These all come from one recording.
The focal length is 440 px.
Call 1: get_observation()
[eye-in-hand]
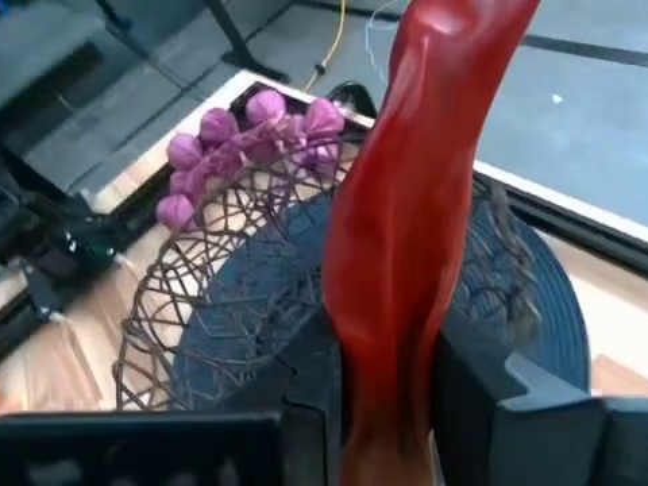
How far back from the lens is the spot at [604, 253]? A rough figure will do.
14 in
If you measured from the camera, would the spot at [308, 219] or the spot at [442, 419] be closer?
The spot at [442, 419]
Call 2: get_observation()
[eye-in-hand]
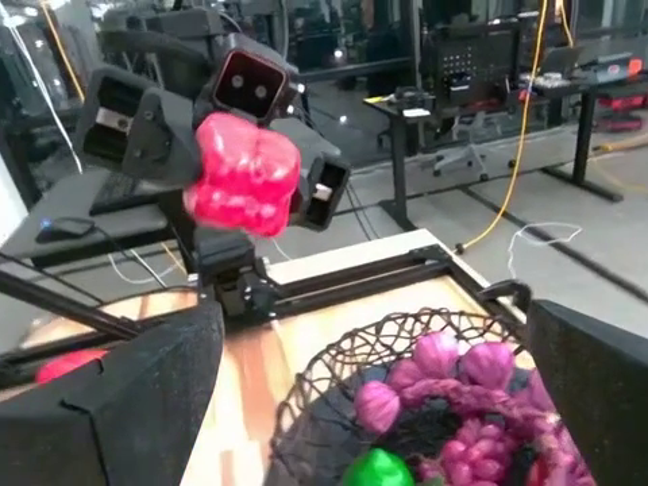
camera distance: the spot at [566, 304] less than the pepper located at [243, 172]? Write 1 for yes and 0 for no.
0
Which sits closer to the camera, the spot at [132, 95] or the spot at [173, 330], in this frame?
The spot at [173, 330]
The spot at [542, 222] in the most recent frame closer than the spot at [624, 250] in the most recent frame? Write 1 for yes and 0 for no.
0
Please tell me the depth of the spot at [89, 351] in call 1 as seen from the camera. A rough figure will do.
21 in
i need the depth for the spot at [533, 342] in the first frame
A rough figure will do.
13 in
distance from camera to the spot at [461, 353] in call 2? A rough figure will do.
18 in
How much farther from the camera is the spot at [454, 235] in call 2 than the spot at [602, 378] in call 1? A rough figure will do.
94 in
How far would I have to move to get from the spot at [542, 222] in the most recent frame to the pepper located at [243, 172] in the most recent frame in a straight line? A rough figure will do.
112 in
